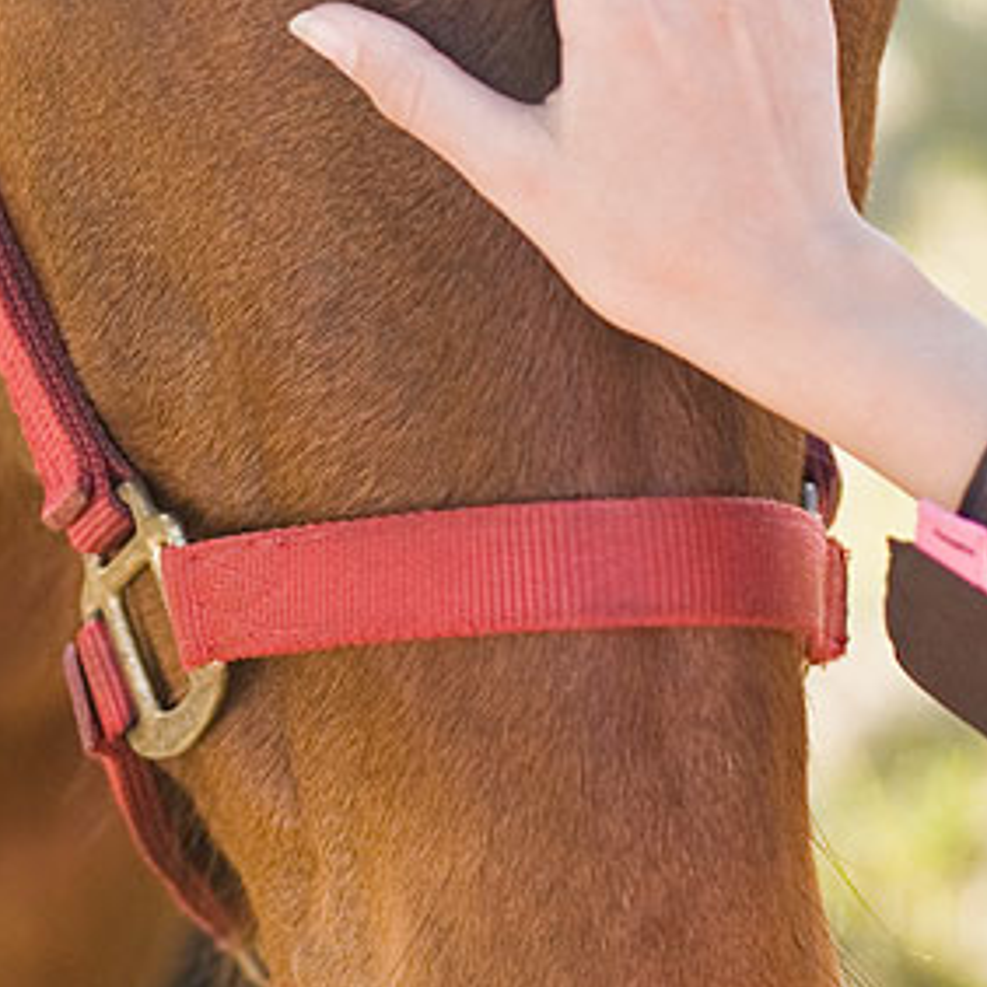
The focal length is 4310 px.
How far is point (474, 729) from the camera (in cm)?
104.7
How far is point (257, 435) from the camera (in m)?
1.101
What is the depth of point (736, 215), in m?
1.017
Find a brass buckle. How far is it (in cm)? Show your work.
Position in the image: (110, 610)
Opposite edges: (117, 484), (173, 757)
Size in pixels = √((173 − 117)² + (757 − 484)²) = 279 px
True size ≈ 7.5 cm
Depth = focal length × true size ÷ size in pixels = 4310 × 7.5 ÷ 279 = 115.9 cm
